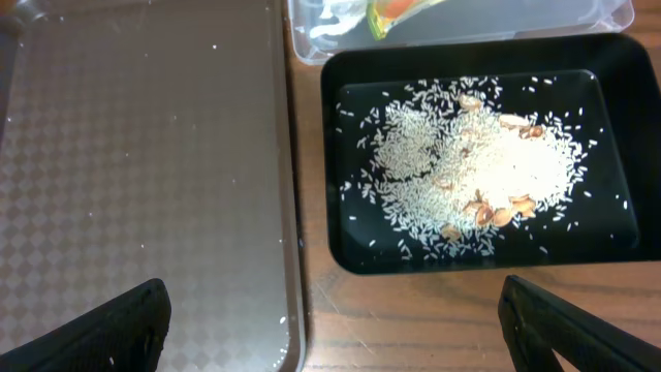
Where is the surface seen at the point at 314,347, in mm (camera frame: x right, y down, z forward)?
(-10, 133, 272)

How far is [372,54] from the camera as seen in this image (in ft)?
0.945

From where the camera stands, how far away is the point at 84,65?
342 millimetres

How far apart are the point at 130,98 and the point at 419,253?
1.023 ft

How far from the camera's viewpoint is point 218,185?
12.01 inches

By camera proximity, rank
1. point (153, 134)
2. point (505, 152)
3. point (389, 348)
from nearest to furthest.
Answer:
1. point (389, 348)
2. point (505, 152)
3. point (153, 134)

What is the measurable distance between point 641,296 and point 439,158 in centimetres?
19.3

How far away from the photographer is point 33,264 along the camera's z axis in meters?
0.296

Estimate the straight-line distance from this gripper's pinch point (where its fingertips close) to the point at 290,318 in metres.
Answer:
0.198

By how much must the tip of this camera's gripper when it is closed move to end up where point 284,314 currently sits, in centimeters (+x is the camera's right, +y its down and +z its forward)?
(-3.5, 7.3, 18.2)

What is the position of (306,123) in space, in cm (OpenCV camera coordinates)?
(-2.0, -5.7, 31.6)

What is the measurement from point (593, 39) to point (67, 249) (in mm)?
494

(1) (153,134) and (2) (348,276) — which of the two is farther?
(1) (153,134)

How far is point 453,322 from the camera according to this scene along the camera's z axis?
0.271m

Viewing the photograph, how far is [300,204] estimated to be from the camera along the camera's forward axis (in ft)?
0.981

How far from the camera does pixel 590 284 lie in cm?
27.3

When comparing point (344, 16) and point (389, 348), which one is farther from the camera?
point (344, 16)

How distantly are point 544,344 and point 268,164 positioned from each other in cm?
25.8

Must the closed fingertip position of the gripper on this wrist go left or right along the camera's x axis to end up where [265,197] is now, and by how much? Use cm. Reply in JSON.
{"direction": "left", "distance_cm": 5.5}

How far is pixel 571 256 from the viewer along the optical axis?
10.82 inches

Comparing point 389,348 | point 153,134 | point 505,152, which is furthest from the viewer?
point 153,134

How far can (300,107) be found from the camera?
1.049 feet

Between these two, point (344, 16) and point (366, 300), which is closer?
point (366, 300)

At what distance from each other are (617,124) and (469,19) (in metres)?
0.161

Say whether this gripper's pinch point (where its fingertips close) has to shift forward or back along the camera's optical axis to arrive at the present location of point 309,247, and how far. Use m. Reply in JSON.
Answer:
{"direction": "forward", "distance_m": 0.195}

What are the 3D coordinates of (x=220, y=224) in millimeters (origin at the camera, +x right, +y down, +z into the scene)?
(-95, 36, 297)

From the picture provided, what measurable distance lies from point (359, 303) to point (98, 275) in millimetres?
229
